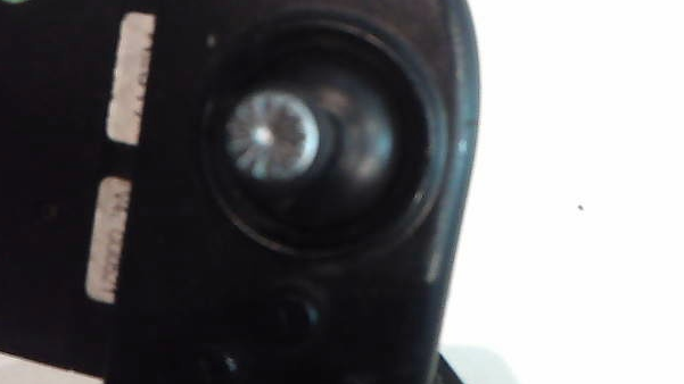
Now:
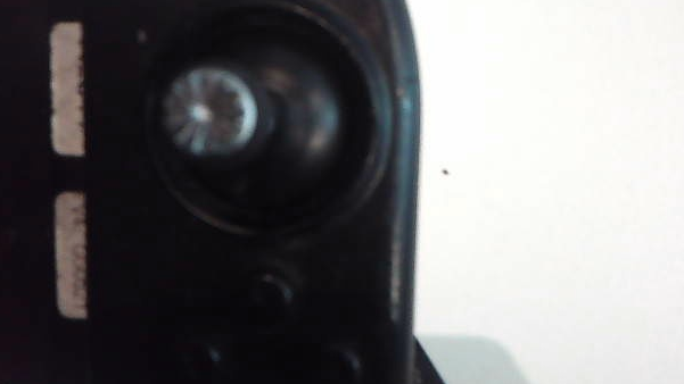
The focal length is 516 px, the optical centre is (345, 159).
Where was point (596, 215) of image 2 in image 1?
out of view
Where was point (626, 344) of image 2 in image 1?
out of view
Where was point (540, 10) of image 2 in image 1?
out of view
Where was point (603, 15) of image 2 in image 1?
out of view
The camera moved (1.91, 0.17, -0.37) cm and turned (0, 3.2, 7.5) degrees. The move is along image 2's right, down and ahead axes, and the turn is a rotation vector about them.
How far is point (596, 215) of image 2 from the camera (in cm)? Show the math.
In image 1: out of view, so can't triangulate
Estimated depth ≈ 10.3 cm
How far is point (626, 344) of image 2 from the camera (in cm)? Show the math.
In image 1: out of view, so can't triangulate
Estimated depth ≈ 10.8 cm
